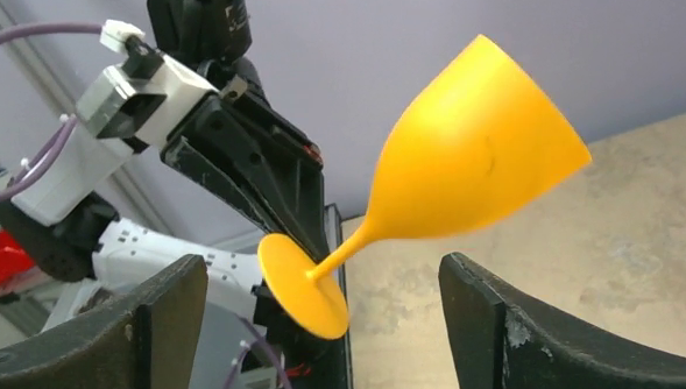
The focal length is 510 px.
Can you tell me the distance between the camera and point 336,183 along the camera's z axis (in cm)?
86.6

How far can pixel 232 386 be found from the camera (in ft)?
2.189

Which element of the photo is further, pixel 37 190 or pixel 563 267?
pixel 563 267

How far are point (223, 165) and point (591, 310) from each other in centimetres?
46.3

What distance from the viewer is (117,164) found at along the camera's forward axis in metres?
0.466

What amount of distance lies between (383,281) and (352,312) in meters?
0.066

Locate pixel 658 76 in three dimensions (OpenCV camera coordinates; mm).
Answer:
(478, -179, 781)

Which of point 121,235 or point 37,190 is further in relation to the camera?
point 121,235

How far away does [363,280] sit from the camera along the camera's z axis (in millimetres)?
748

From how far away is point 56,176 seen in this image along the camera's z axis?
489 millimetres

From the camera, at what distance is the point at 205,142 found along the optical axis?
331 mm

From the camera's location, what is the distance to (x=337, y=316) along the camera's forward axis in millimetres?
307

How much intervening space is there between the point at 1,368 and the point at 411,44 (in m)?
0.722

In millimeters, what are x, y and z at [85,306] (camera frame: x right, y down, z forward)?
(-477, 208, 912)

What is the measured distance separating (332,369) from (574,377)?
0.597 meters

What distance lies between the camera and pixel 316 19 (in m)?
0.701

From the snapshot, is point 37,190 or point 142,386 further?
point 37,190

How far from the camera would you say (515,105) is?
8.22 inches

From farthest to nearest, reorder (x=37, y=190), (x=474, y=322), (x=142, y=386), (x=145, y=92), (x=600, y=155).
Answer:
(x=600, y=155), (x=37, y=190), (x=145, y=92), (x=474, y=322), (x=142, y=386)

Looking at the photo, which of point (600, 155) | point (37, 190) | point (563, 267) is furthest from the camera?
point (600, 155)

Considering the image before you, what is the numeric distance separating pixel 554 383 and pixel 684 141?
804 mm

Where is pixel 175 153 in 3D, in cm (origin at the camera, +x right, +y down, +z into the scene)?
(-10.9, -2.7, 32.4)

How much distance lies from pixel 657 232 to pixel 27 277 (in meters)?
1.297
